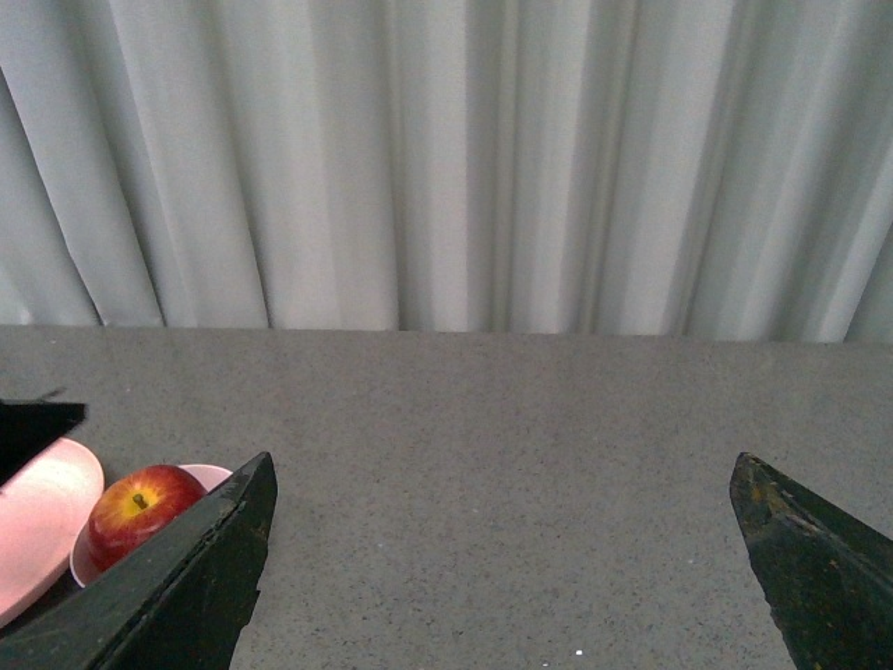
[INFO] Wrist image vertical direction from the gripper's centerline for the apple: Down.
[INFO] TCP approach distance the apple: 179 millimeters.
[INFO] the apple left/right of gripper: Left.
